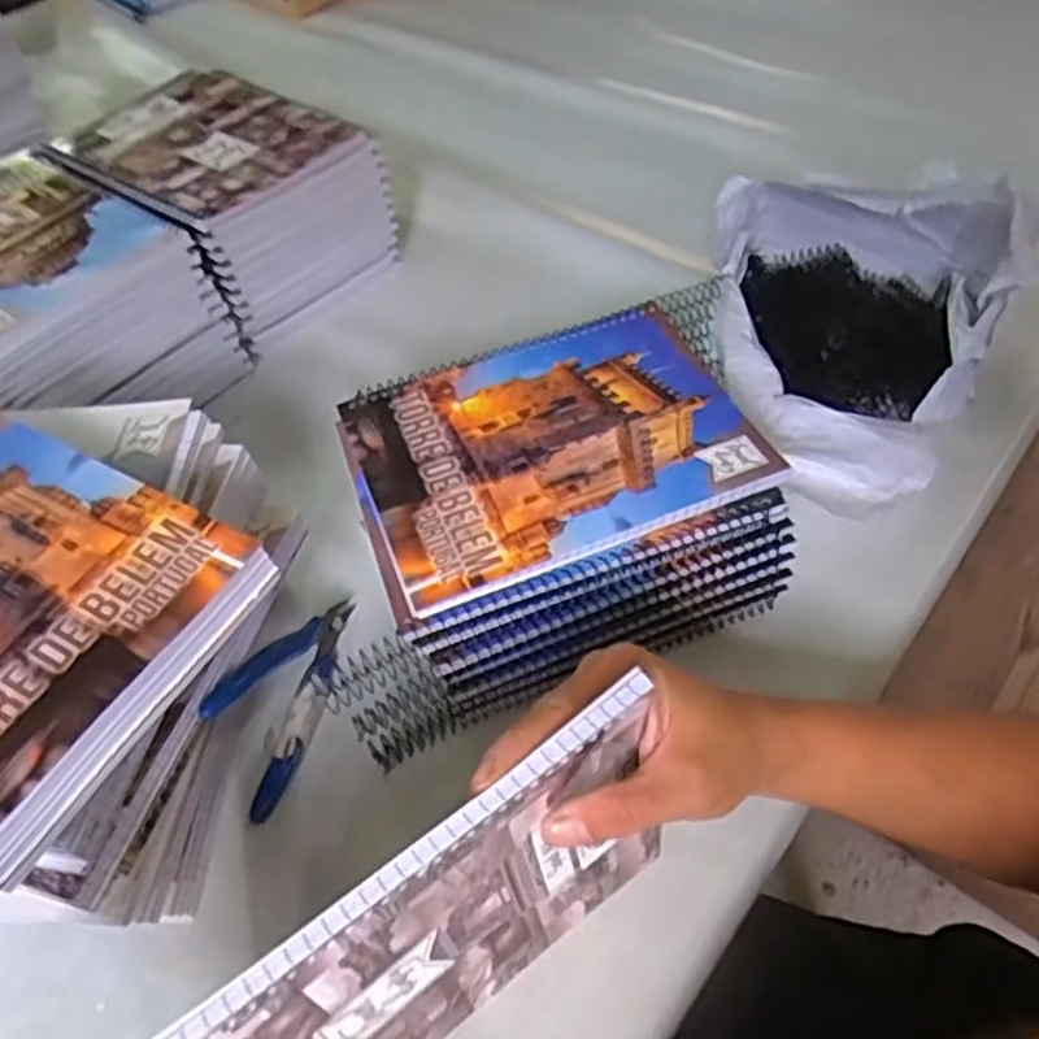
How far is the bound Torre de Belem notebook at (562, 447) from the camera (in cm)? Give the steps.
Opposite edges: (364, 521), (723, 386)
Actual span across the view ~ 20.1 cm
Apparent span = sqrt((723 - 364)**2 + (521 - 386)**2) = 384 px
Focal length ~ 820 px
Depth = focal length * actual span / apparent span = 820 * 20.1 / 384 = 42.9 cm
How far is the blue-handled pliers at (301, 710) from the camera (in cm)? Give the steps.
Opposite edges: (354, 605), (249, 817)
Actual span across the view ~ 11.8 cm
Apparent span = sqrt((354 - 249)**2 + (817 - 605)**2) = 237 px
Depth = focal length * actual span / apparent span = 820 * 11.8 / 237 = 40.8 cm
